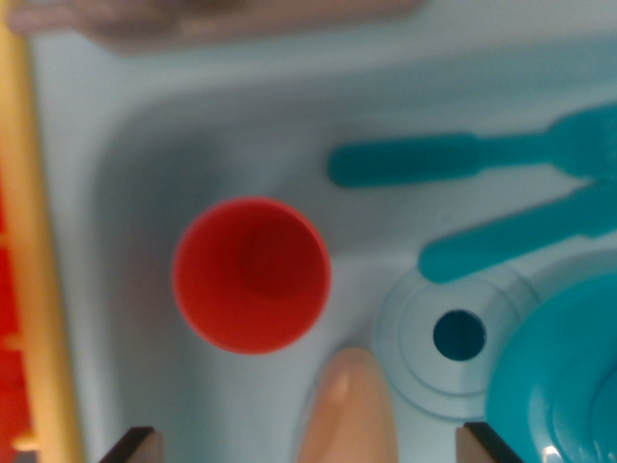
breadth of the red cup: 4.1 centimetres
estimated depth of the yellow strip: 14.0 centimetres
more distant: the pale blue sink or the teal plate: the teal plate
